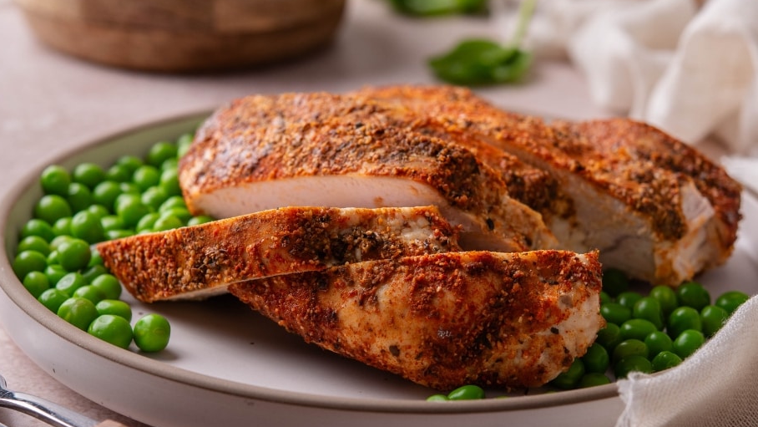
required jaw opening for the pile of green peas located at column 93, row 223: 64 millimetres.
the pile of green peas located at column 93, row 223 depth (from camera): 639 millimetres.
